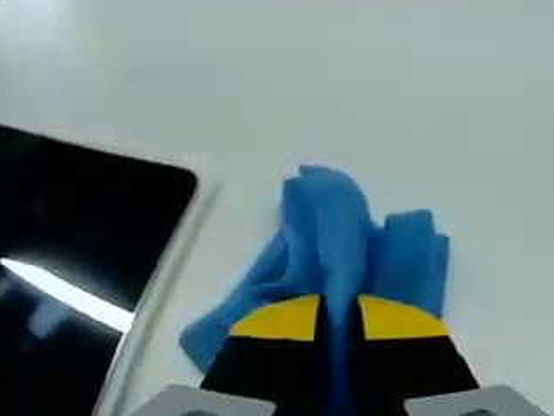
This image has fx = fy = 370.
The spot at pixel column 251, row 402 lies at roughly 0.067 metres from the camera.
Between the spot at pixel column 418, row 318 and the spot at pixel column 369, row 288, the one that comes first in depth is the spot at pixel column 418, row 318.
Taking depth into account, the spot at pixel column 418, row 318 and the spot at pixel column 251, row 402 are 0.052 metres apart.
